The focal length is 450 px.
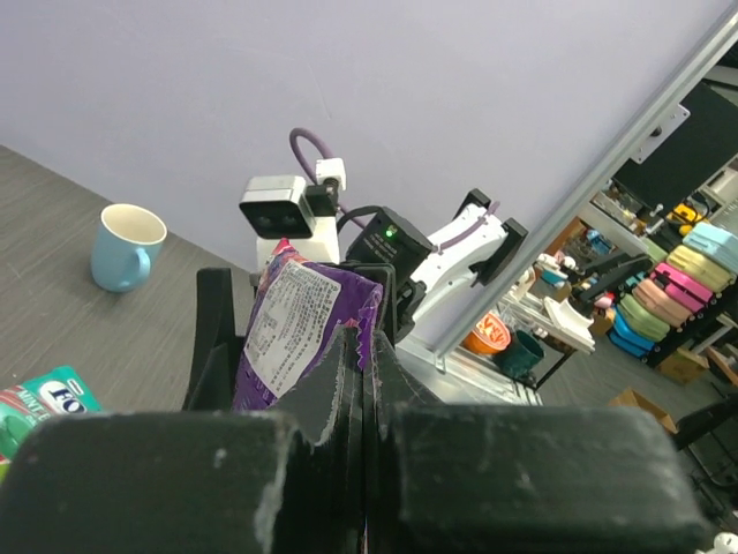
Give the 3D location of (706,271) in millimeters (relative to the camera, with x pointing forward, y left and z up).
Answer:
(4140, -3110, 70)

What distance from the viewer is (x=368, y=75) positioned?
0.697m

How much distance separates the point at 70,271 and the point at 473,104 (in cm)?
64.0

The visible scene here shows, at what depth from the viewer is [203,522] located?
2.9 cm

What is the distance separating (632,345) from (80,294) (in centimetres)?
487.8

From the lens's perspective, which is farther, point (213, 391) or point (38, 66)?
point (38, 66)

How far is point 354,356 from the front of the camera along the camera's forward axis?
0.112 meters

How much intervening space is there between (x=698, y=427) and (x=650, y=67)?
3.200 meters

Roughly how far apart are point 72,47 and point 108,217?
1.030ft

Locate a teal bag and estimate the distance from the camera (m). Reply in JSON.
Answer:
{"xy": [44, 402], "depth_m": 0.444}

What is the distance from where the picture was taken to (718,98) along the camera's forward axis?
805 millimetres

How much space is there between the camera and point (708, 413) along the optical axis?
10.321ft

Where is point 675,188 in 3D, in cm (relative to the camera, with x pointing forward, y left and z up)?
(85.6, -58.3, 17.3)

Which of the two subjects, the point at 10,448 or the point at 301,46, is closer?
the point at 10,448

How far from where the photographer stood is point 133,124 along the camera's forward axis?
2.430 ft

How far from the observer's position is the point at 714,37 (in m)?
0.646

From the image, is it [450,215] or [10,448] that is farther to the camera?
[450,215]

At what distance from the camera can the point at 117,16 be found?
0.666m
